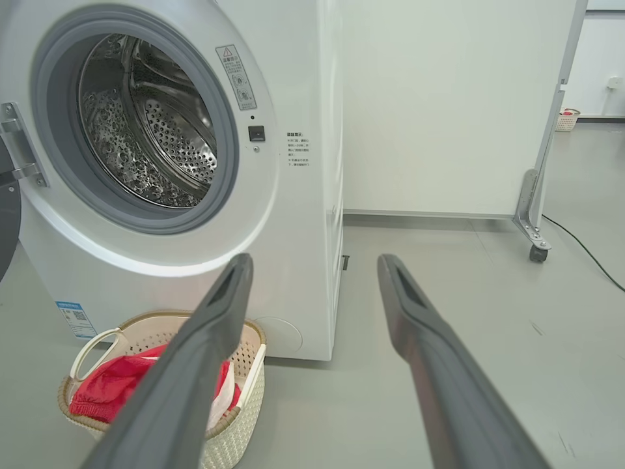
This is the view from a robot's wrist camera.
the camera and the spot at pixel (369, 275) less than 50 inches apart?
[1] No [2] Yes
[2] Yes
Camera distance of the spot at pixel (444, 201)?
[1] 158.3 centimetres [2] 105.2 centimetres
[2] 105.2 centimetres
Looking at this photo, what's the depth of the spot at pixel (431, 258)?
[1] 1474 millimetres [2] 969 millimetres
[2] 969 millimetres
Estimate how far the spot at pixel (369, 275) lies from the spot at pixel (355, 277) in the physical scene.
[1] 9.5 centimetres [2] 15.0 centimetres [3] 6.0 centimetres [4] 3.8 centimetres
[4] 3.8 centimetres
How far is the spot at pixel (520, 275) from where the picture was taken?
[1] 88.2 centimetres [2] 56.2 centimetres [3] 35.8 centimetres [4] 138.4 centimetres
[1] 88.2 centimetres
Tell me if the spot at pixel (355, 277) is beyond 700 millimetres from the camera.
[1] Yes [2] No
[1] Yes
